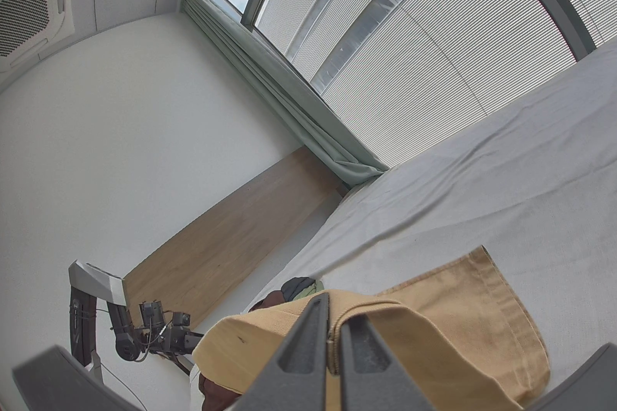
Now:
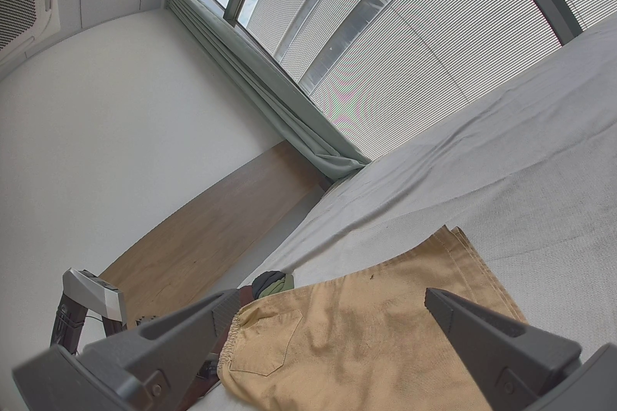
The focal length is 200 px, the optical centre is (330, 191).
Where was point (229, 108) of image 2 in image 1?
[249, 113]
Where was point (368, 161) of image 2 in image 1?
[386, 169]
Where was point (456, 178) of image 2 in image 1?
[478, 197]
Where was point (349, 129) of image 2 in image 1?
[367, 137]
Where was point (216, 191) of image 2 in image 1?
[238, 196]
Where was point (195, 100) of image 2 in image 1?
[216, 106]
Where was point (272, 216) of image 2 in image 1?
[293, 221]
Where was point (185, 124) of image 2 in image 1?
[206, 130]
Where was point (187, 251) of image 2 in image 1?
[211, 255]
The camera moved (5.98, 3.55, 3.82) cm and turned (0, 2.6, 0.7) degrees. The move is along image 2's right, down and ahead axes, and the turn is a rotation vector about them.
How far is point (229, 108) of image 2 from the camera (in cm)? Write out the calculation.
In image 1: (249, 113)
Lens distortion: too large to triangulate
Depth by eye ≈ 123.6 cm
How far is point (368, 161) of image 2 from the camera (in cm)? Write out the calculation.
In image 1: (386, 169)
Lens distortion: small
Without the rotation = (386, 169) rotated by (0, -2.6, -0.7) degrees = (376, 169)
Shift in x = 376 − 368 = 8 px, too small to triangulate
Depth by eye ≈ 121.7 cm
